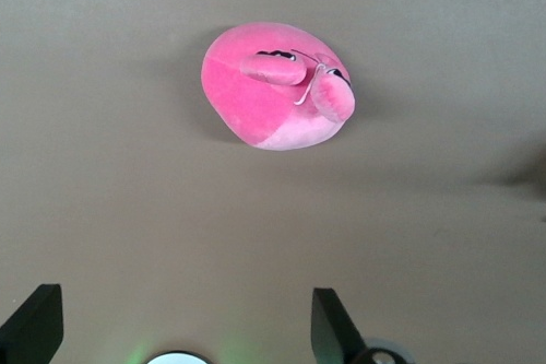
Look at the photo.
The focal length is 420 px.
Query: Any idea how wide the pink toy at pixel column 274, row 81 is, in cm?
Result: 17
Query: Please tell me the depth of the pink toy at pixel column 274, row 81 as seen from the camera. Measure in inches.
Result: 16
